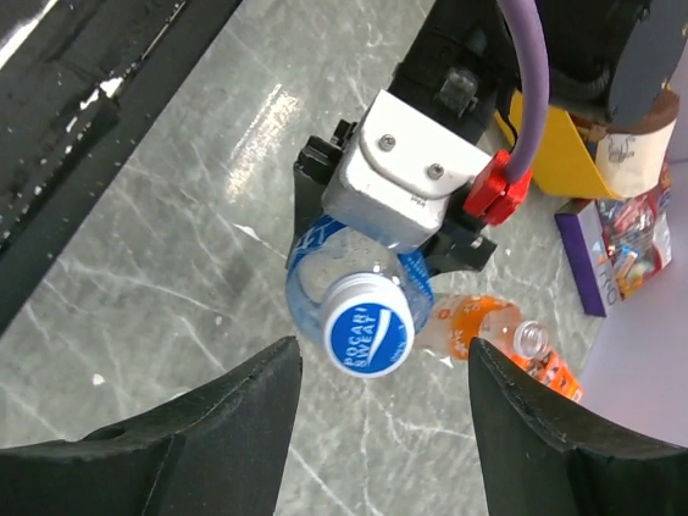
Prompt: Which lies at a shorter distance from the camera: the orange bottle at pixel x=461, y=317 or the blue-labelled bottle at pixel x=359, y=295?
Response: the blue-labelled bottle

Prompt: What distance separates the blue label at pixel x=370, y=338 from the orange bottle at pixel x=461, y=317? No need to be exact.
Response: roughly 263 mm

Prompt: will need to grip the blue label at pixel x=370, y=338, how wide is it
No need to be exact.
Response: roughly 23 mm

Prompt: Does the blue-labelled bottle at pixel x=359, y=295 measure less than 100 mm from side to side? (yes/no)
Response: yes

